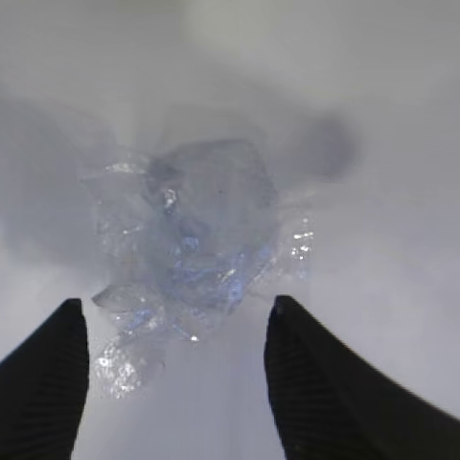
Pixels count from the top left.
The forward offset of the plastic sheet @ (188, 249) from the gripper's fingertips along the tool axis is five centimetres.
